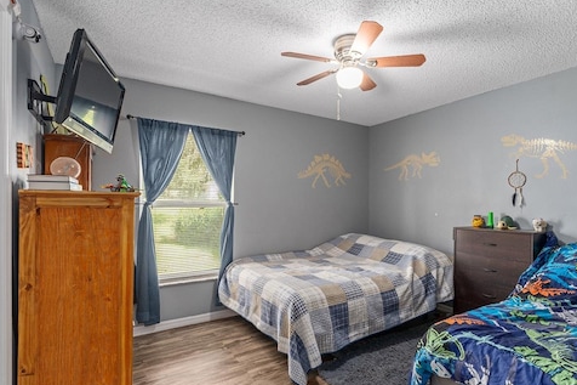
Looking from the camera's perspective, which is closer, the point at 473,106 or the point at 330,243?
the point at 473,106

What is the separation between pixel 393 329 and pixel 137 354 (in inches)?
92.2

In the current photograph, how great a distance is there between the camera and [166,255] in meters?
3.52

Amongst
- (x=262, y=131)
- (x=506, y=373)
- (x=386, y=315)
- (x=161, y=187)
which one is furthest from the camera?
(x=262, y=131)

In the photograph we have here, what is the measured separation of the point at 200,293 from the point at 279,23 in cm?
273

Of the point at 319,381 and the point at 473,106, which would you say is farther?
the point at 473,106

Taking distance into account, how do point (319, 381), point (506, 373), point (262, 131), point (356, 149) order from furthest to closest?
point (356, 149)
point (262, 131)
point (319, 381)
point (506, 373)

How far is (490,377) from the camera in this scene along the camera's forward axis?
143 centimetres

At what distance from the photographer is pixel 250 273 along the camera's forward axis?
10.6ft

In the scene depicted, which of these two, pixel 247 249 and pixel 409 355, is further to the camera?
pixel 247 249

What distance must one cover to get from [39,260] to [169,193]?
195cm

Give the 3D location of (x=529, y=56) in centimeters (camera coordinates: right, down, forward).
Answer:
(194, -109, 254)

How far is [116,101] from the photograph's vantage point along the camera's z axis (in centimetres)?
245

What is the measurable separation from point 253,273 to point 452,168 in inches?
99.4

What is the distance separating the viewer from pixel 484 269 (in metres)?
2.90

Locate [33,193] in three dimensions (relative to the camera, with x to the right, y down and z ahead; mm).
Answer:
(-1162, 10, 1646)

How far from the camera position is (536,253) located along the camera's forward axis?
2629mm

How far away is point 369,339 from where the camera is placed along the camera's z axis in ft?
9.85

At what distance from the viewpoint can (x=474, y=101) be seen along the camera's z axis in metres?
3.50

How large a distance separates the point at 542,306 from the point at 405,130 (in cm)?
280

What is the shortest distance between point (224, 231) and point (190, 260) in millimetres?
463

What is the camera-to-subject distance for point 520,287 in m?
2.39

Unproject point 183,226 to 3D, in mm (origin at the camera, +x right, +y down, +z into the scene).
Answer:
(-1096, 368, 3641)
